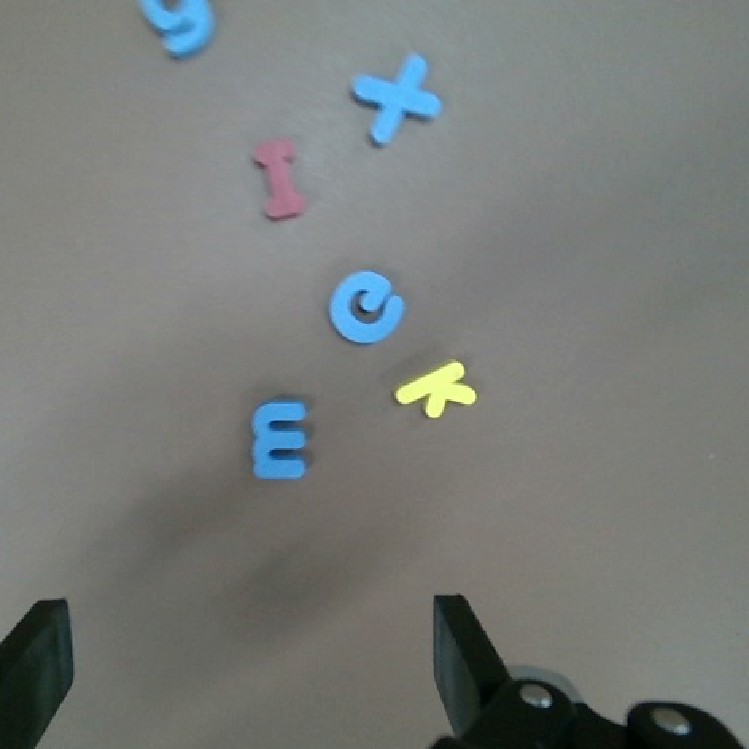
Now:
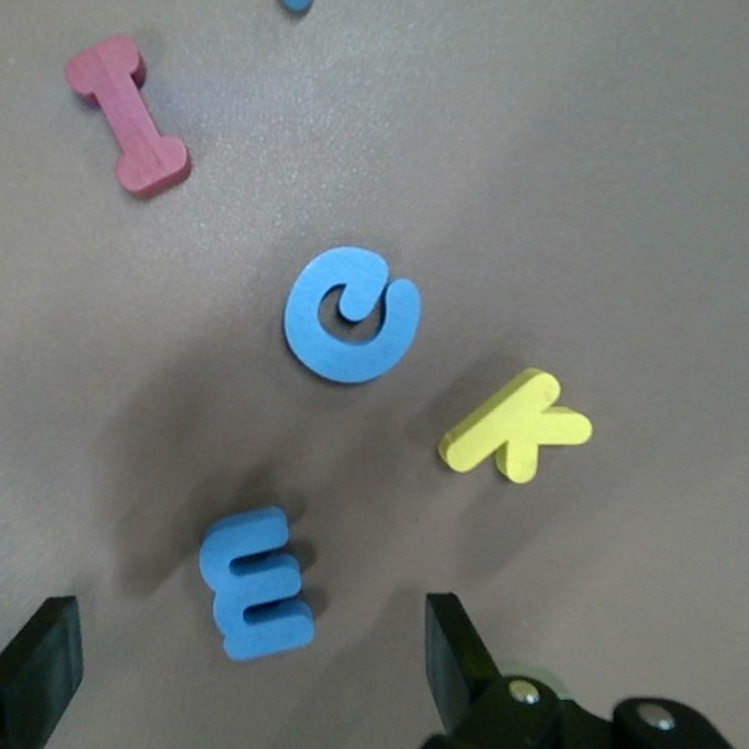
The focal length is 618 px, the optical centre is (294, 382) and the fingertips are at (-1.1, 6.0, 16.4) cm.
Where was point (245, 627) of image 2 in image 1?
[268, 460]
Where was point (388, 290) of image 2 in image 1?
[388, 299]
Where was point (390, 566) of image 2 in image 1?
[353, 449]
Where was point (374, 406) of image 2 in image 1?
[367, 358]
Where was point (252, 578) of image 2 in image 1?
[278, 434]
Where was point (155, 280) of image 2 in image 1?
[268, 265]
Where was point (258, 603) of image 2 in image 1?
[278, 449]
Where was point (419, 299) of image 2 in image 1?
[403, 308]
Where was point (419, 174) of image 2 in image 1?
[418, 242]
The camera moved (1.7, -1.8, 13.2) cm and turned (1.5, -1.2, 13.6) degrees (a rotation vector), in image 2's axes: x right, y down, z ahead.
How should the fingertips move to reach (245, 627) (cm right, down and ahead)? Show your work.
Same point in image 1: (268, 460)
Lens distortion: small
Corrected for the turn = (268, 460) rotated by (-1.5, 1.2, -13.6) degrees = (302, 479)
Shift in y = 479 - 627 = -148 px
Pixels from centre = 479 - 382 = 97 px
Depth = (focal length × move down - pixels from centre × move ahead) / shift = (618 × (-1.8) - 97 × 13.2) / (-148) = (-1112.4 - 1280.4) / (-148) = -2392.8 / (-148) = 16.2 cm
Right of the camera = (x - centre x) × depth / focal length = (245 - 294) × 16.2 / 618 = -1.3 cm
Down from the camera = (y - centre y) × depth / focal length = (627 - 382) × 16.2 / 618 = 6.4 cm
Offset = (right, down, depth) - fingertips = (-1.3, 6.4, 16.2) - (-1.1, 6.0, 16.4) = (-0.2, 0.4, -0.2) cm
If I closed now, would that point be between the fingertips? yes
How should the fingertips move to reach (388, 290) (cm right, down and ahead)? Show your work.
Same point in image 1: (388, 299)
Lens distortion: small
Corrected for the turn = (388, 299) rotated by (-1.5, 1.2, -13.6) degrees = (381, 294)
Shift in x = 381 - 388 = -7 px, too small to triangulate
Estimated depth ≈ 14.6 cm
Right of the camera = (x - centre x) × depth / focal length = (388 - 294) × 14.6 / 618 = 2.2 cm
Down from the camera = (y - centre y) × depth / focal length = (290 - 382) × 14.6 / 618 = -2.2 cm
Offset = (right, down, depth) - fingertips = (2.2, -2.2, 14.6) - (-1.1, 6.0, 16.4) = (3.3, -8.2, -1.8) cm
If I closed now, would that point be between the fingertips? no
